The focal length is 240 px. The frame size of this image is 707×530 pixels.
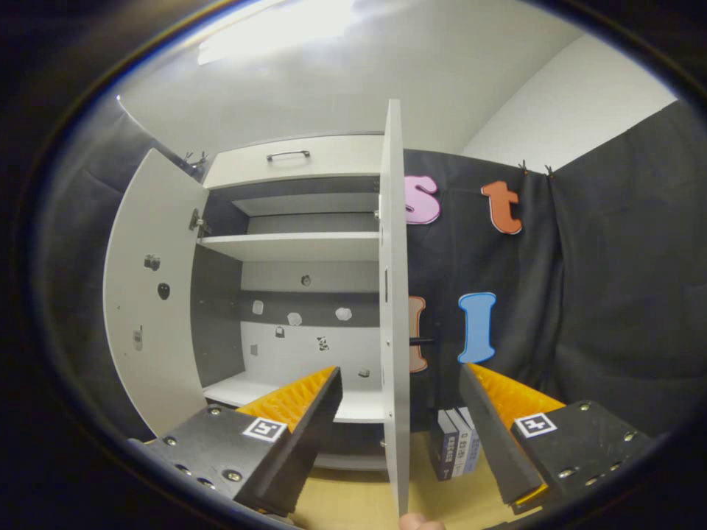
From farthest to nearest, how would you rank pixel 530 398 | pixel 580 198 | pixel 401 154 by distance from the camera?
pixel 580 198, pixel 401 154, pixel 530 398

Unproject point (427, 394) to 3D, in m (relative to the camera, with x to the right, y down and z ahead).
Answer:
(0.243, 0.527, 0.694)

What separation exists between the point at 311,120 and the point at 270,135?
1.441ft

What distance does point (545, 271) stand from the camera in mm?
668

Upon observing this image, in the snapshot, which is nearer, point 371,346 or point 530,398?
point 530,398

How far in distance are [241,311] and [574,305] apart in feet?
4.024

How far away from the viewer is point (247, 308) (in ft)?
2.546

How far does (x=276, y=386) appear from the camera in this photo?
25.13 inches

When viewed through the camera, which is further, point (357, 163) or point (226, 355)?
point (226, 355)

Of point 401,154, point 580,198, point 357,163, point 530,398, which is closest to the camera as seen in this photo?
point 530,398

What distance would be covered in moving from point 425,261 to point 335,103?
167.2cm

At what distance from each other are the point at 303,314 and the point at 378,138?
65.0 centimetres

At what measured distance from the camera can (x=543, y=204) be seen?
0.753 m

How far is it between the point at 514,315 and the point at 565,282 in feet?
0.901

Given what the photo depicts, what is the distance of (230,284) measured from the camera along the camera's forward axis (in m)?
0.705

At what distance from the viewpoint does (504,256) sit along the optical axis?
75.3 cm

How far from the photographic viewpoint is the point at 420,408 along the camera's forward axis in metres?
0.680

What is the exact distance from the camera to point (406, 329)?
19.0 cm

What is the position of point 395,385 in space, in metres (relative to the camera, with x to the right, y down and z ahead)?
(0.034, 0.123, 0.184)

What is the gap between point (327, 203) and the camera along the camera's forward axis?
70.2 cm

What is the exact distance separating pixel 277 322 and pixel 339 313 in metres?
0.225

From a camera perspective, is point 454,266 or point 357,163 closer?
point 357,163

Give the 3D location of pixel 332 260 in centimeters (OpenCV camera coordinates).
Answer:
(-7.0, -1.5, 78.0)
